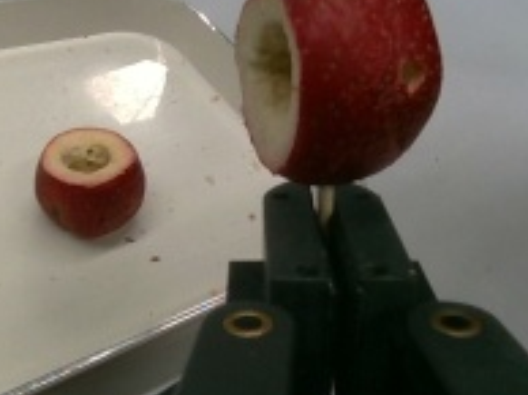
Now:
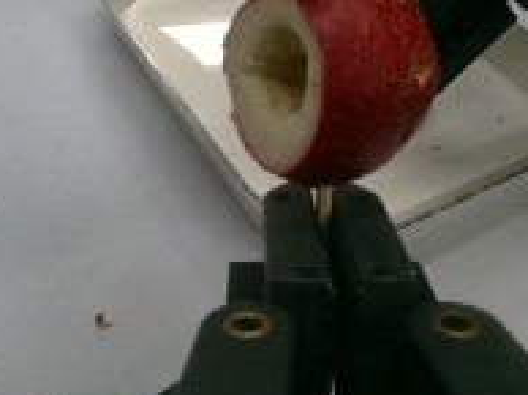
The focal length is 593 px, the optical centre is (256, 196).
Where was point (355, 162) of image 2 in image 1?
on the gripper
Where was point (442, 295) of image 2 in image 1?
out of view
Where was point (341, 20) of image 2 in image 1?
moved
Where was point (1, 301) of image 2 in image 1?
out of view
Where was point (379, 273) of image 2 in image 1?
on the gripper
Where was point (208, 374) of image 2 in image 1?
on the gripper
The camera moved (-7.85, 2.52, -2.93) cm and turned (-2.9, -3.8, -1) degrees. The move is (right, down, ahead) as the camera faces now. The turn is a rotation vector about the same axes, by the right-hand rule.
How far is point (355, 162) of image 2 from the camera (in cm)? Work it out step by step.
In image 1: it moves with the camera, so can't triangulate
Depth ≈ 7.7 cm
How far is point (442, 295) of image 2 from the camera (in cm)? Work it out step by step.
In image 1: out of view, so can't triangulate
Depth ≈ 16.4 cm
